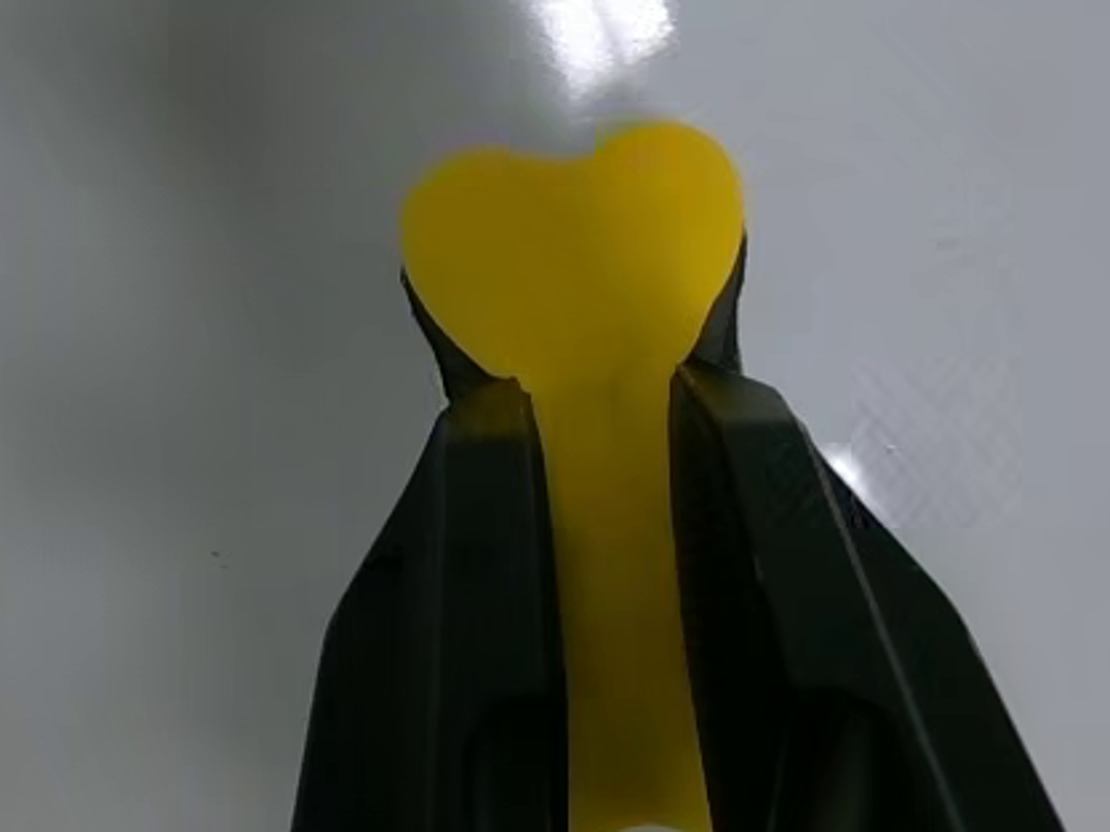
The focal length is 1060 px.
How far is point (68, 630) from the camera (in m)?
0.125
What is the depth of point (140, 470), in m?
0.123
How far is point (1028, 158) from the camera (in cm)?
12.0
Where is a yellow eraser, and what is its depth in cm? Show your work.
Pixel: (580, 246)
Endpoints: (561, 157), (671, 828)
Size in pixels = √((671 − 561)² + (828 − 157)²) = 680 px
True size ≈ 6.3 cm
Depth = focal length × true size / size in pixels = 1060 × 6.3 / 680 = 9.8 cm
